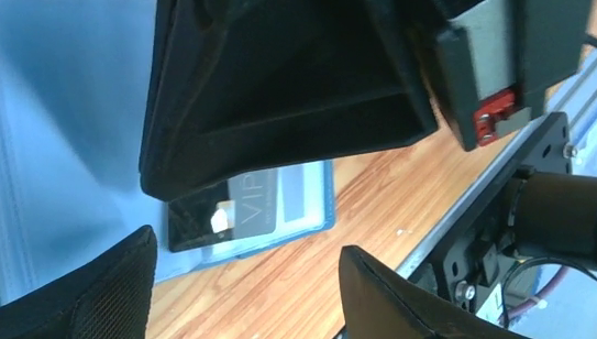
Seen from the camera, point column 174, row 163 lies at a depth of 119 mm.
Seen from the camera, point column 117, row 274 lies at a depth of 106 mm.
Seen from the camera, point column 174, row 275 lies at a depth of 168 mm.
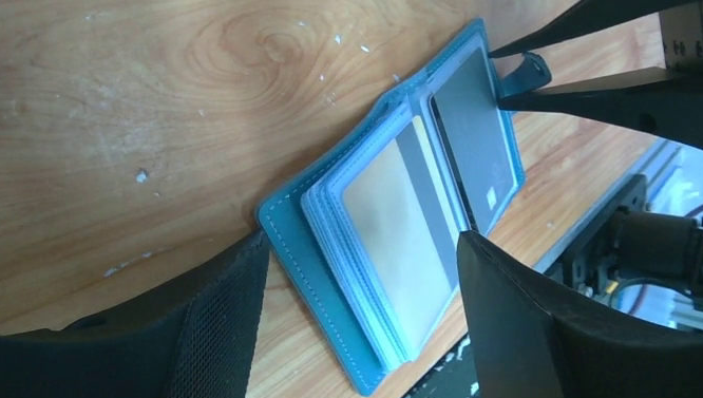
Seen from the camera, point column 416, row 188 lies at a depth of 187 mm.
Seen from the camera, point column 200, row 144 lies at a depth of 135 mm.
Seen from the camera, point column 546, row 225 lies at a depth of 315 mm.
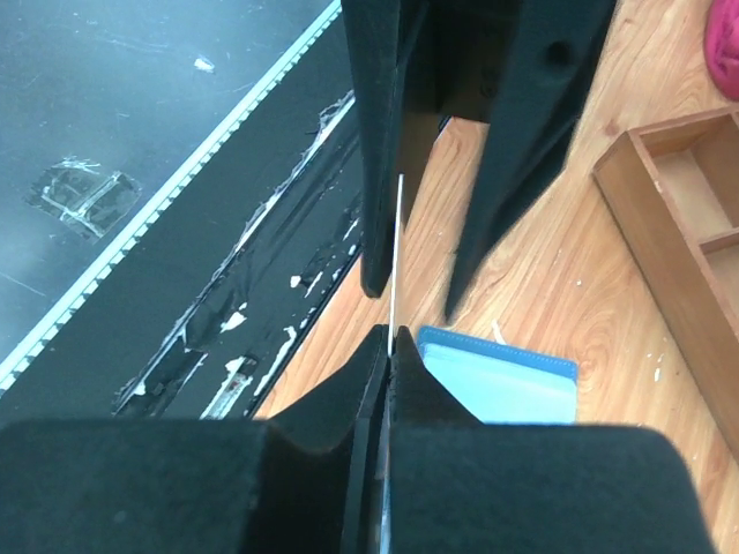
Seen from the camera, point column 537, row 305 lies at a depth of 326 mm.
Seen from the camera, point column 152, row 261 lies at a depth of 314 mm.
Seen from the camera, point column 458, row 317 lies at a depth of 319 mm.
